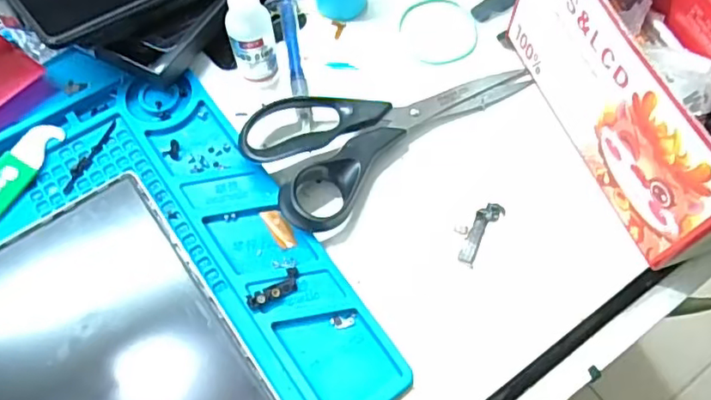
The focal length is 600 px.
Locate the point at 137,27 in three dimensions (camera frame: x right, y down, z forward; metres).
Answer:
(-0.126, -0.099, 0.347)

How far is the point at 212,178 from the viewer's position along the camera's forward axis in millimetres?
342

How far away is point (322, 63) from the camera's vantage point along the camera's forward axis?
1.243ft

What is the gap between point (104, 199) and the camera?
0.331m

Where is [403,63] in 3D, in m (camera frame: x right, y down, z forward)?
(0.030, -0.087, 0.383)

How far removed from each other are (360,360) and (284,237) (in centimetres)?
7.8

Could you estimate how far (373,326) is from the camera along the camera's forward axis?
0.304 metres

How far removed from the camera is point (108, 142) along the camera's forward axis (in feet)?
1.161

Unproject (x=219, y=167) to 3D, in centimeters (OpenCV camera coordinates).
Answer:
(-7.8, -1.9, 34.6)

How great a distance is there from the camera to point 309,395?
0.953 feet

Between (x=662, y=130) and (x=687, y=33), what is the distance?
0.131m

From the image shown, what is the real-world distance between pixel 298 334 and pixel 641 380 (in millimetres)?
885

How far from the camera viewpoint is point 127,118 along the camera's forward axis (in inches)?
14.14

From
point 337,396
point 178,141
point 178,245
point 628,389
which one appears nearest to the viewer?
point 337,396

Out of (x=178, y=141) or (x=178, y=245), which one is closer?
(x=178, y=245)

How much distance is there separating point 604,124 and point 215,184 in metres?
0.212

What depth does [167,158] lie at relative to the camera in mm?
349

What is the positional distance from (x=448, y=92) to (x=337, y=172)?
0.284 ft

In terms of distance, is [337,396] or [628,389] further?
[628,389]

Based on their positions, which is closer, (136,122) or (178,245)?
(178,245)

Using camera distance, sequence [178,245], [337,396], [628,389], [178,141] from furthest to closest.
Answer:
[628,389]
[178,141]
[178,245]
[337,396]

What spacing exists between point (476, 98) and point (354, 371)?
175 mm

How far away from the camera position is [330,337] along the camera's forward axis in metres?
0.304
